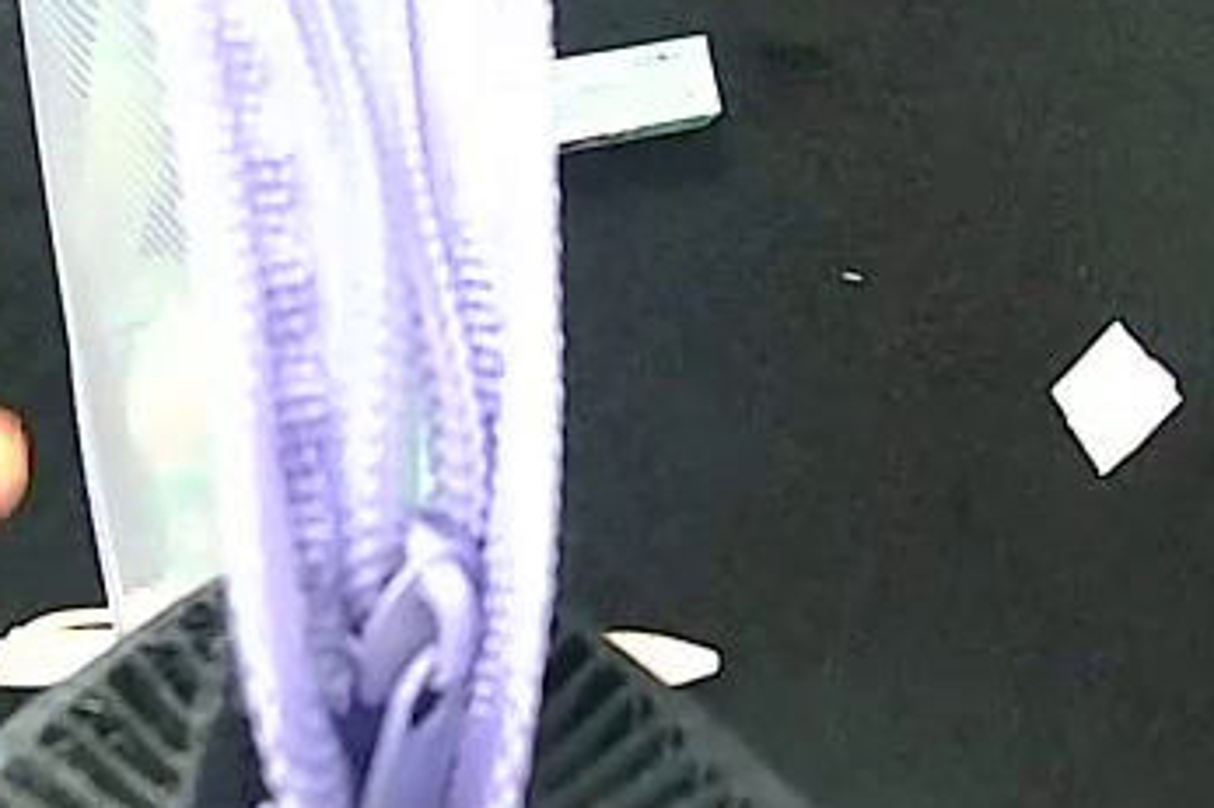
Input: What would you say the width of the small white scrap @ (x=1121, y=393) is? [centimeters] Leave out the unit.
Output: 2.2
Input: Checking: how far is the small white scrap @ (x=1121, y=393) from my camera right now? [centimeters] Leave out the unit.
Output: 31.6
